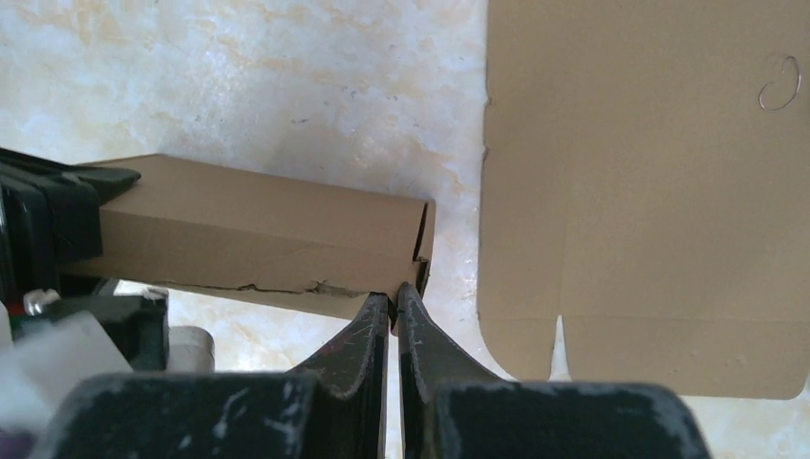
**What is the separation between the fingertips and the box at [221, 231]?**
I estimate 2.9 in.

